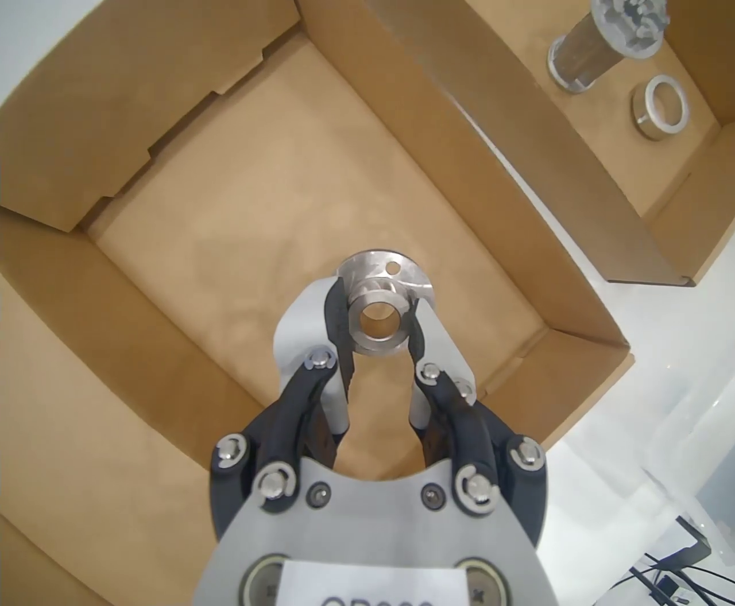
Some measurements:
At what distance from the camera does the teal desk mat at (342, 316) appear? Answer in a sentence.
I can't tell, because I don't see any teal desk mat.

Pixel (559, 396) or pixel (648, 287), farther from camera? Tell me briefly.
Pixel (648, 287), I'd say.

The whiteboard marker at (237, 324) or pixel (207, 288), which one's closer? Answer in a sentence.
I don't see the whiteboard marker anywhere in the frame.

